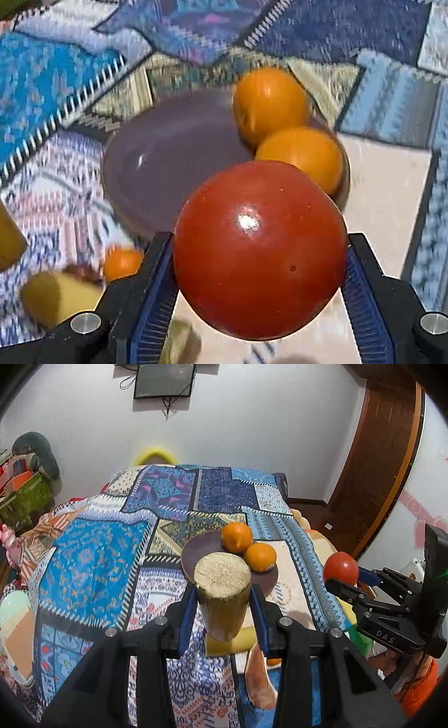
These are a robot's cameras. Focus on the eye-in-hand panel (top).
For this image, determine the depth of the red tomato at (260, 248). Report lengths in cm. 9.6
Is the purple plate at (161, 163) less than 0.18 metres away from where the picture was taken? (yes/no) No
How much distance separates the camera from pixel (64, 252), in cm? 29.4
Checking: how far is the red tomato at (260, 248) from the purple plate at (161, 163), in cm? 25.1
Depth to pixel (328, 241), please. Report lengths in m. 0.101
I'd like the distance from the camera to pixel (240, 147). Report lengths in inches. 13.7
